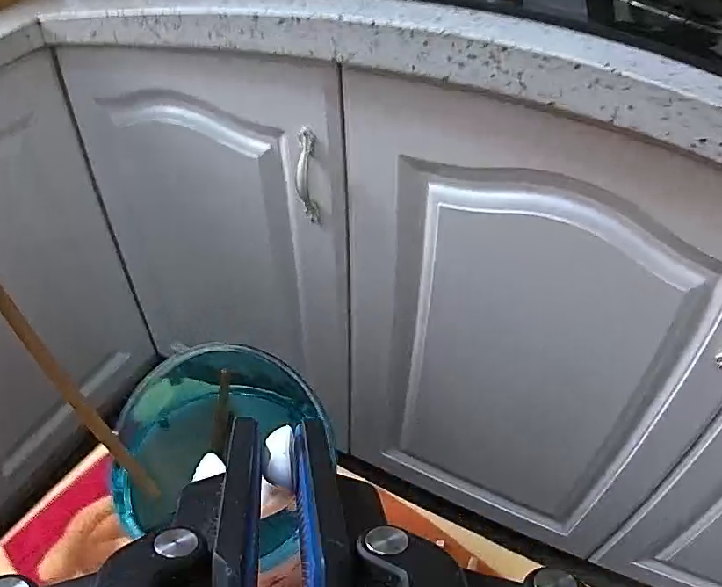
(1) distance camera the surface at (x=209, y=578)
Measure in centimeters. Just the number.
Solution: 7.5
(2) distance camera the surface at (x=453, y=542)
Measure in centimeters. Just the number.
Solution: 34.4
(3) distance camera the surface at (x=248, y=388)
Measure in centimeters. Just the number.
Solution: 29.9
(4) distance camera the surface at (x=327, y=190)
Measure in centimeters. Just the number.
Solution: 54.4
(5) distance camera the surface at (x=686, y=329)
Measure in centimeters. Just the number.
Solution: 43.1
